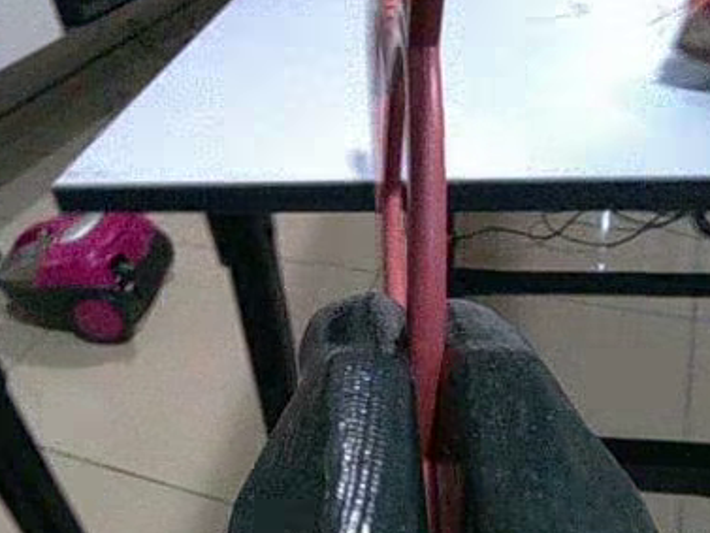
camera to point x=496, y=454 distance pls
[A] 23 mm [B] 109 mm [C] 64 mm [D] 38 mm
C
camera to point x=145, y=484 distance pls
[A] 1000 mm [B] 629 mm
A
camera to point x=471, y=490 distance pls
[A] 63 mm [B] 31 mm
A
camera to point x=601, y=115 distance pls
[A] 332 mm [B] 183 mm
A
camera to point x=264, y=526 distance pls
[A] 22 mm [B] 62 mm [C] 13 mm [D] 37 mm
B
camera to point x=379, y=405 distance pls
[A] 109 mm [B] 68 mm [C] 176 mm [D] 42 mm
B
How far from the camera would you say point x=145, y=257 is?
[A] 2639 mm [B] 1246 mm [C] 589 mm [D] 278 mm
B
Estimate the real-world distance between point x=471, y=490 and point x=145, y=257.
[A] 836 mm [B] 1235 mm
B
